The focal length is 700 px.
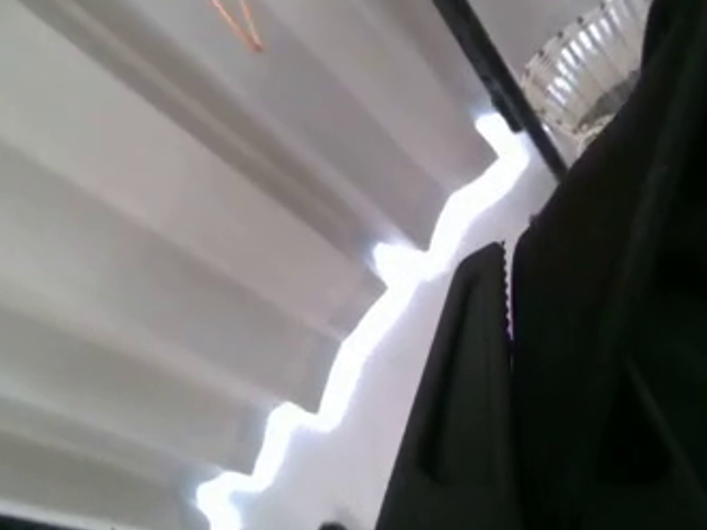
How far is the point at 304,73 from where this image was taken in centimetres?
111.9

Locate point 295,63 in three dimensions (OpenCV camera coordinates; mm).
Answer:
(-86, -313, 1107)

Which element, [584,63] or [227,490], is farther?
[227,490]

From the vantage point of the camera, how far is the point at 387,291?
54.52 inches

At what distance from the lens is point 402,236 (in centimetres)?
135.2

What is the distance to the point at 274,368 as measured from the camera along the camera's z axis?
4.265ft

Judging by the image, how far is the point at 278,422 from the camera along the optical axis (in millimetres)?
1372

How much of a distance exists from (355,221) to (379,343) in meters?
0.255

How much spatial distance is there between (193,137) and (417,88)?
1.343ft

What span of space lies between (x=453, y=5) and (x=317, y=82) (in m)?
0.432

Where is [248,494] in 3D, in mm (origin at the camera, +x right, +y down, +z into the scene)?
(-201, 452, 1375)

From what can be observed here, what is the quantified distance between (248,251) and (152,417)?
0.330 meters

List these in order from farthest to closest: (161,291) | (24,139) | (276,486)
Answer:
(276,486)
(161,291)
(24,139)

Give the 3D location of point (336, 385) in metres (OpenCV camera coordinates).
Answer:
(-0.030, 0.240, 1.373)

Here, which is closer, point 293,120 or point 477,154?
point 293,120

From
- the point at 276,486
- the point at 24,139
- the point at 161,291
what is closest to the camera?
the point at 24,139

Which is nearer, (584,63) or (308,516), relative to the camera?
(584,63)

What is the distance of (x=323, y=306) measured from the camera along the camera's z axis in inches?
52.20

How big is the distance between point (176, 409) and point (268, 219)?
0.373m

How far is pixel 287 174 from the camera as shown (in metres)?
1.180

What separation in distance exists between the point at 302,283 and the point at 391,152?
28.7cm

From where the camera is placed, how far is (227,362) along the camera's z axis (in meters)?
1.242

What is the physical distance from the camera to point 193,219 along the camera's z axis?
1117 millimetres
